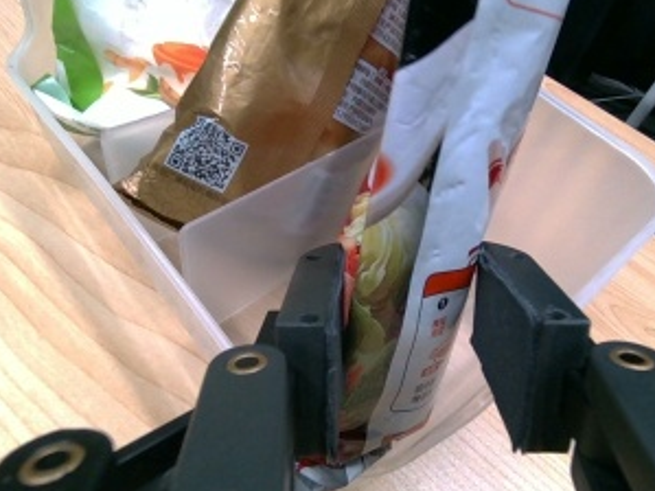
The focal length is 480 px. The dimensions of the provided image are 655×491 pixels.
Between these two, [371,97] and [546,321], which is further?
[371,97]

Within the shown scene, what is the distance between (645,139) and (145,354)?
37.4cm

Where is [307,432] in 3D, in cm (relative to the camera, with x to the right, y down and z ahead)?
(-0.3, 3.0, 7.6)

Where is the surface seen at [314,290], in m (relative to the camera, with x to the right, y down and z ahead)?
(-0.002, 0.008, 0.082)

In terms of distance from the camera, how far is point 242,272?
0.609 ft

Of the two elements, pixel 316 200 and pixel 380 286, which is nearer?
pixel 380 286

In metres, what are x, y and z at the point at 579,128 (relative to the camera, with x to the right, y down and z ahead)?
(0.098, -0.045, 0.176)

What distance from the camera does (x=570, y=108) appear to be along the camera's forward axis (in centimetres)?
17.9

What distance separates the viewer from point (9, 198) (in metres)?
0.226

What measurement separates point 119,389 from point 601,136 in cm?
20.1

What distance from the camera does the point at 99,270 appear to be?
20.8 centimetres

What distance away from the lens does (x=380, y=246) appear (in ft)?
0.282

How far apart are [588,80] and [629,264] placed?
1785 mm

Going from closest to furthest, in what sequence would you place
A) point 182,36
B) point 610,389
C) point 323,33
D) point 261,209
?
point 610,389, point 323,33, point 261,209, point 182,36

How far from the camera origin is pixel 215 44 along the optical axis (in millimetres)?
157

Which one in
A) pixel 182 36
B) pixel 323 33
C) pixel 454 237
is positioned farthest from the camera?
pixel 182 36

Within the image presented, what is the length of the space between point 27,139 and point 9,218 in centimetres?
5.3

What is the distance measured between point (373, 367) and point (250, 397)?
0.132ft

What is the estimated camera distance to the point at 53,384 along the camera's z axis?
0.577ft

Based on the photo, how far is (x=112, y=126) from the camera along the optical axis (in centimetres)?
20.9

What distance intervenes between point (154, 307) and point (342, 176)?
0.094m

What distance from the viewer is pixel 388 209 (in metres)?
0.083

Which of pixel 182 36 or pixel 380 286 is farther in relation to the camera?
pixel 182 36
